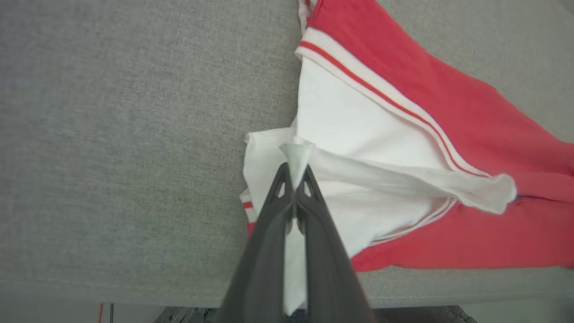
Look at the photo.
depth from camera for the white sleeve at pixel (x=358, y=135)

153 mm

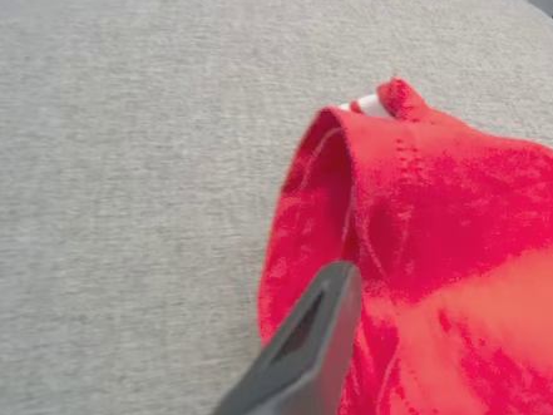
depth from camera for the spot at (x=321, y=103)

253 mm

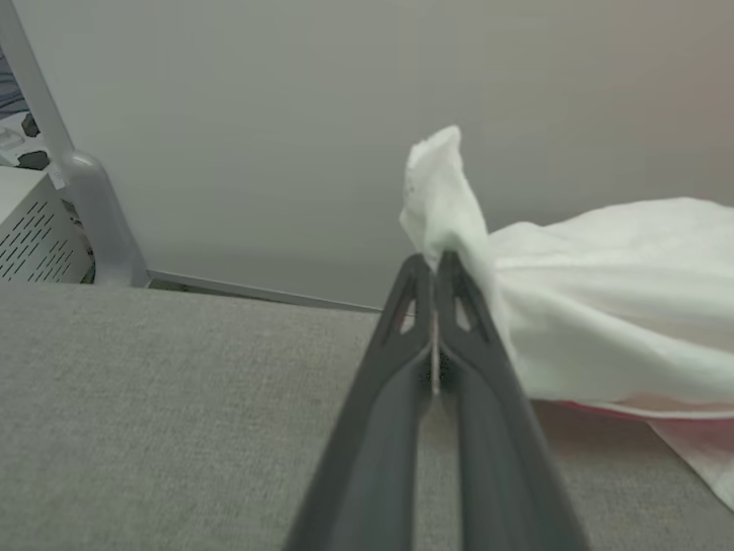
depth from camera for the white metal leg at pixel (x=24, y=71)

411 mm

